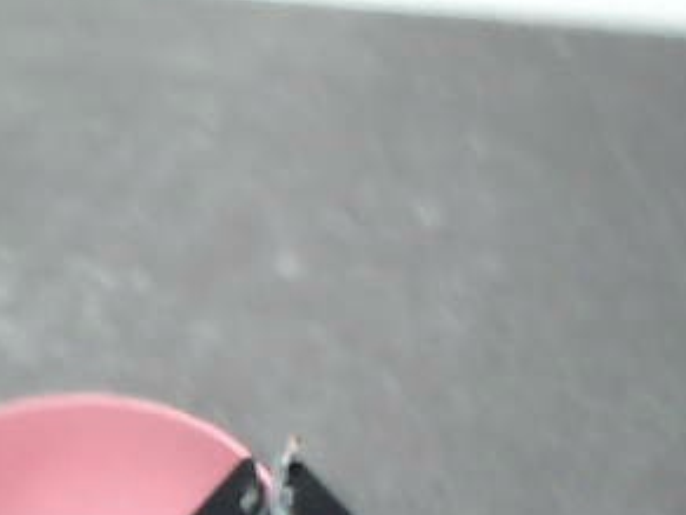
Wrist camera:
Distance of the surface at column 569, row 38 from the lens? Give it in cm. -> Around 77.2 cm
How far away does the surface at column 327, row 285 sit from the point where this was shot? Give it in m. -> Around 0.524 m
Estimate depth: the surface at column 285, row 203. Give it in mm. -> Around 586 mm
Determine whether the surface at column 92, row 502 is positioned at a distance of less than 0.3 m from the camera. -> No
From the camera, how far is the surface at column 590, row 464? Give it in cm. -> Around 43.0 cm
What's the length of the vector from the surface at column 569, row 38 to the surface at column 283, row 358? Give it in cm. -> Around 40.3 cm
